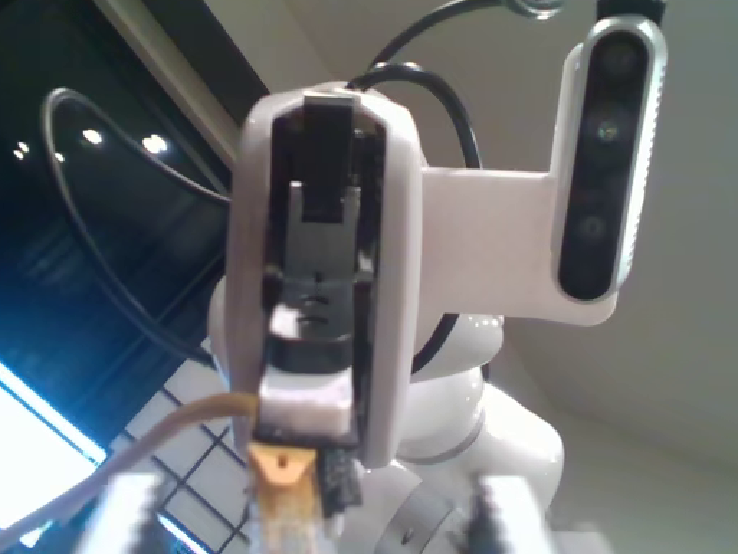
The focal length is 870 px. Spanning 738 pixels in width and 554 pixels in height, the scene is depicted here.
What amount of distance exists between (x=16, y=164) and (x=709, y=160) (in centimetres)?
227.7

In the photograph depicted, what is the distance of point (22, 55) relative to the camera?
9.992ft

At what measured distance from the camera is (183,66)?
9.981 feet

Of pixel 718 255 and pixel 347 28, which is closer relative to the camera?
pixel 718 255

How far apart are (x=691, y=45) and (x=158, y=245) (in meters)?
2.212

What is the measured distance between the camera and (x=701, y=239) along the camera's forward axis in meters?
2.280

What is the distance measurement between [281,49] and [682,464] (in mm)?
1993

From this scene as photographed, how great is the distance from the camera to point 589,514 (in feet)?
10.298

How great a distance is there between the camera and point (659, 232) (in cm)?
236.6

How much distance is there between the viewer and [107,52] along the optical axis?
3.205 metres

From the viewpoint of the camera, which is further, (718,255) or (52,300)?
(52,300)

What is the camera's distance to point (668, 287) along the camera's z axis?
8.297 feet

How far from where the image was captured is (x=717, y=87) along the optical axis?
1.878 meters

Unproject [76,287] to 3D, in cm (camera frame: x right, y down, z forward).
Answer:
(-109.2, 3.8, 325.7)

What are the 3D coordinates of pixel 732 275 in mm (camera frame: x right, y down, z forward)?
(935, -3, 2308)

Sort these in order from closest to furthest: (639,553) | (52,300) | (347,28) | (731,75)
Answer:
(731,75) → (347,28) → (639,553) → (52,300)

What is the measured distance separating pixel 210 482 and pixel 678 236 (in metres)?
2.242

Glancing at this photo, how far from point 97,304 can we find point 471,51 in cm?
177.4

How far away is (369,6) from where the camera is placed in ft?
8.160

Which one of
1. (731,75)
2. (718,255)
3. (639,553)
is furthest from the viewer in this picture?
(639,553)

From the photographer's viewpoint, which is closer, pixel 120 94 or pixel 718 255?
pixel 718 255

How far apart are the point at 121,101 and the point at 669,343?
6.915 ft

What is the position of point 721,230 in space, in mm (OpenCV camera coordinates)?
(866, -113, 2208)
